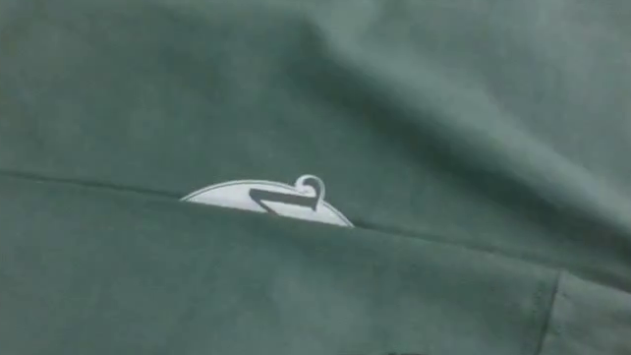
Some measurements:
### From the camera, how far is pixel (118,174), in mm? Roughly is fine.
284 millimeters

### Locate the logo and estimate the distance from the camera (mm).
(267,199), 276 millimeters

### depth from camera for pixel (166,145)
Measure in mm. Roughly is fine.
286 millimeters

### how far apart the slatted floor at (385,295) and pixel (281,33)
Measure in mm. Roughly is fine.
This photo doesn't show any slatted floor.

